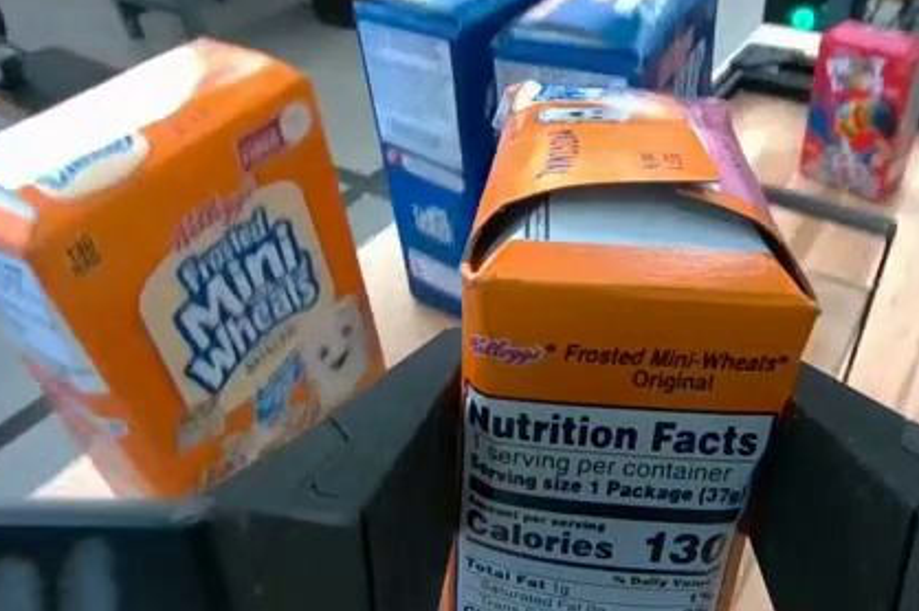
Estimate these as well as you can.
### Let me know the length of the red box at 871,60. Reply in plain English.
around 12.7 centimeters

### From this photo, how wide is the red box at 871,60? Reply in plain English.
I'd put it at 8.1 centimeters.

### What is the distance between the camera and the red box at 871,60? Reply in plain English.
Looks like 52.7 centimeters.

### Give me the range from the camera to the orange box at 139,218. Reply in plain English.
It's 13.8 centimeters away.

